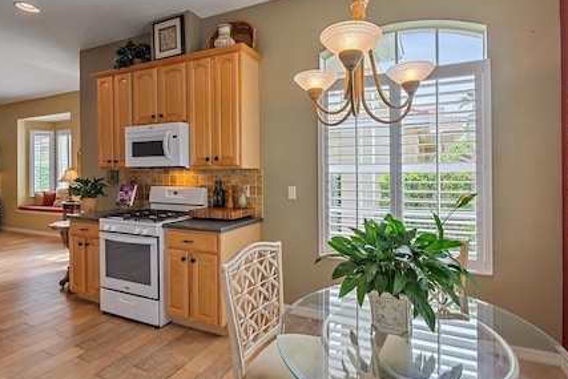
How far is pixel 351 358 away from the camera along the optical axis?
3.87ft

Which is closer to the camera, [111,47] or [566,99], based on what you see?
[566,99]

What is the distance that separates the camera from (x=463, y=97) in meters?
2.22

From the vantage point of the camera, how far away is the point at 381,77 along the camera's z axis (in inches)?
103

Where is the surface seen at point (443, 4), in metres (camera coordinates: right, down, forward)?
(1.18, -1.36, 2.30)

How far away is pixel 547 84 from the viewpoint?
1.99 metres

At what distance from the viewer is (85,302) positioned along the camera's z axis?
3.57 m

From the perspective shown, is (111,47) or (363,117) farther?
(111,47)

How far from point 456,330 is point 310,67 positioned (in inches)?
90.4

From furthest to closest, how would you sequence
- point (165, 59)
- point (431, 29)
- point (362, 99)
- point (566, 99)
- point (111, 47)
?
point (111, 47), point (165, 59), point (431, 29), point (566, 99), point (362, 99)

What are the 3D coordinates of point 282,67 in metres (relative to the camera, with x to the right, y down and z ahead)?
(0.00, -1.11, 2.97)

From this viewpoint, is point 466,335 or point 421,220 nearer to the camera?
point 466,335

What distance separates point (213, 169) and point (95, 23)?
196cm

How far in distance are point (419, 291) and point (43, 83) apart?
7.32 m

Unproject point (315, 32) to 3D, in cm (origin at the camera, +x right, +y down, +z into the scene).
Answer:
(29, -136, 281)

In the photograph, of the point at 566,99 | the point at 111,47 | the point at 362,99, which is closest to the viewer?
the point at 362,99

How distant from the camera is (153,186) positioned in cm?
372

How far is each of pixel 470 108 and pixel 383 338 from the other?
176cm

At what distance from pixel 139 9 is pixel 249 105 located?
1469 millimetres

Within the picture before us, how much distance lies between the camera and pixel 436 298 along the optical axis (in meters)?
1.60

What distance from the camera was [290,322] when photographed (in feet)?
4.81

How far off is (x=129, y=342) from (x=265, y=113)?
2187 millimetres

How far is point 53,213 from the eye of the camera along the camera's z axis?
7.03m
